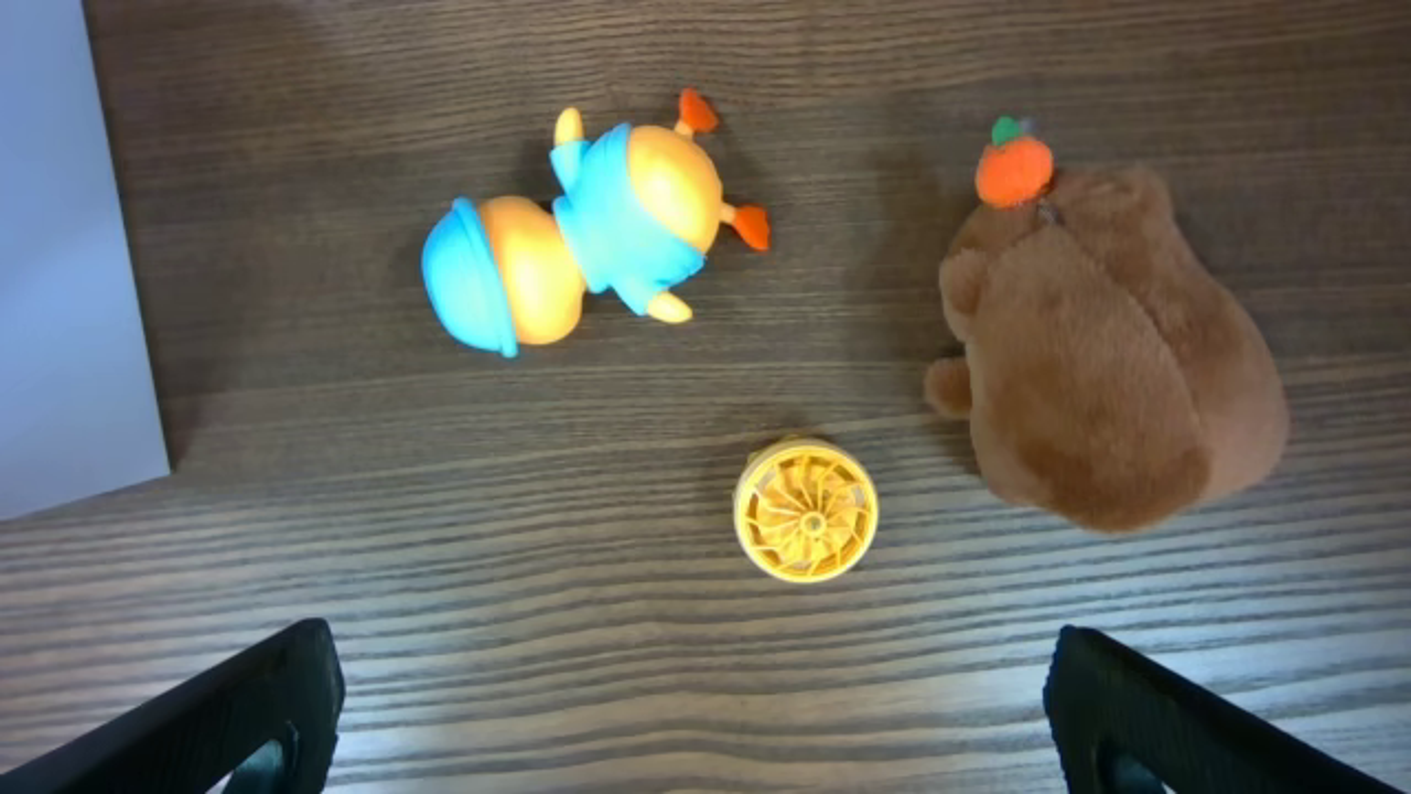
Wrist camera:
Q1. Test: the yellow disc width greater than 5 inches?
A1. No.

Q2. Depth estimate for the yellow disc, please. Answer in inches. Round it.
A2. 10 inches.

